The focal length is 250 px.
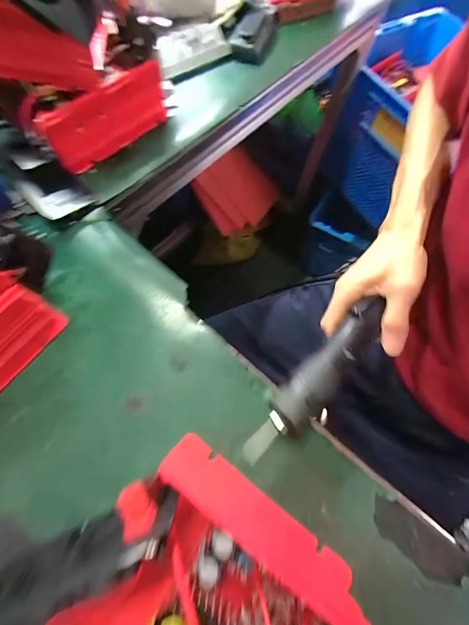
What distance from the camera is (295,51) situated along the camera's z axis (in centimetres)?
42.2

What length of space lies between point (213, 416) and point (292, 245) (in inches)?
40.85

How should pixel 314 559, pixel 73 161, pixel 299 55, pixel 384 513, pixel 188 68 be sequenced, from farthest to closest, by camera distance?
pixel 299 55 → pixel 188 68 → pixel 73 161 → pixel 384 513 → pixel 314 559

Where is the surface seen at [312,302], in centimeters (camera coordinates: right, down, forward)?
(13.9, -1.8, 45.4)

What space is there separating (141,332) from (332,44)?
0.58 metres

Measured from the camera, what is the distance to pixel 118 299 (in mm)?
260

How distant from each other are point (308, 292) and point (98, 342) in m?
0.35

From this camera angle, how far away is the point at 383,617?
7.52 inches

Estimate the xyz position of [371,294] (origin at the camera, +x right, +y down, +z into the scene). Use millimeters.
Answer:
(139, -19, 257)

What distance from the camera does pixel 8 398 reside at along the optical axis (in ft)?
0.74

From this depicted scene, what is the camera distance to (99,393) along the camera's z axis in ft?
0.76

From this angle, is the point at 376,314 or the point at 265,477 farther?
the point at 376,314

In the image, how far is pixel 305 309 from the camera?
0.46 metres

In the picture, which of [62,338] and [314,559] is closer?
[314,559]

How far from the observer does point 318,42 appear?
0.45 metres

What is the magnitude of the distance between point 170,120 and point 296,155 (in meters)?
0.72

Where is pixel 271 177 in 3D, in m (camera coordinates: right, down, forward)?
(0.146, -0.536, 1.009)

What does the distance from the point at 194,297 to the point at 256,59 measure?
884 millimetres

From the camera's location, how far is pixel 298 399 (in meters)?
0.21

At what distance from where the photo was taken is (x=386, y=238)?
0.27 metres

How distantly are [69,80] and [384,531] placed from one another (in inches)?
20.61

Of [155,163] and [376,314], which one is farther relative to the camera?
[155,163]

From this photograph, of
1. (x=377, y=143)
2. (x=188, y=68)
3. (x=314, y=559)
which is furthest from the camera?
(x=377, y=143)
